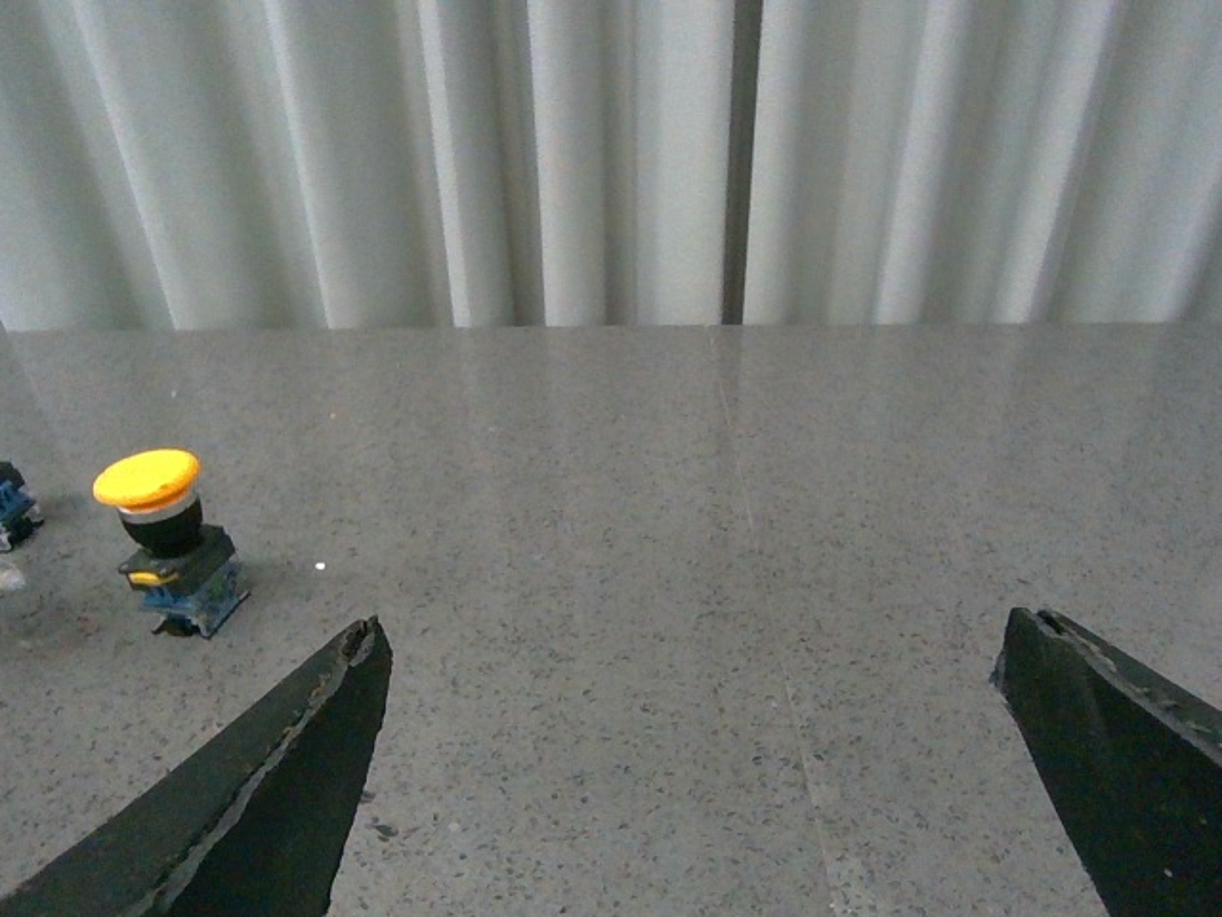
breadth of the yellow cap	3.8 cm
the yellow cap camera range	30.0 cm
